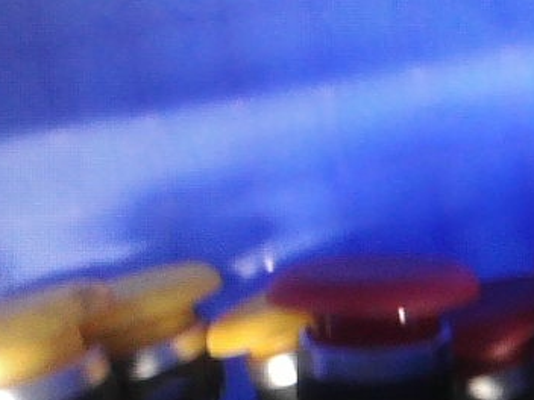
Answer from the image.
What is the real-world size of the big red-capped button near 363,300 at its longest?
1.3 inches
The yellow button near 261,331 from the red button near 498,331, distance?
1.9 inches
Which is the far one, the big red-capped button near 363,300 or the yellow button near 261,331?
the yellow button
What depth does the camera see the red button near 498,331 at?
5.8 inches
